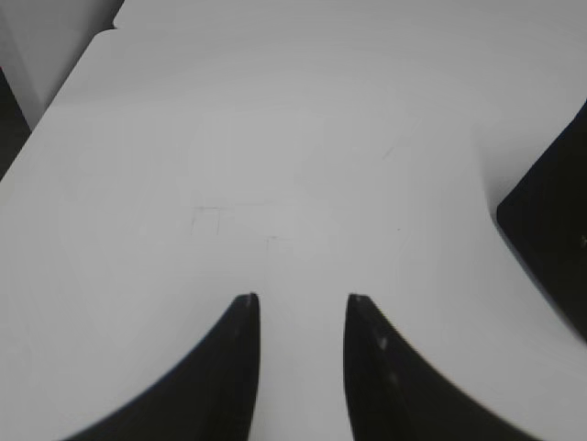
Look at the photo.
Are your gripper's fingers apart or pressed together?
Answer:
My gripper's fingers are apart, with a gap between them.
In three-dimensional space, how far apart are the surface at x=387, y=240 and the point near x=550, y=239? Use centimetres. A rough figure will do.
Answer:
12
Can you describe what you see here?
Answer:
I see a mostly bare white surface with a few faint marks, a black angular object cut off at the right edge, and two dark gripper fingers at the bottom.
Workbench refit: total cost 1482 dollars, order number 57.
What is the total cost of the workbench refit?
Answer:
The total cost is 1482 dollars.
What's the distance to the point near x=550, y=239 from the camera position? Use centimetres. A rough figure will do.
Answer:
34
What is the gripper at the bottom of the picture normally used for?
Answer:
It is used for grasping and holding objects.
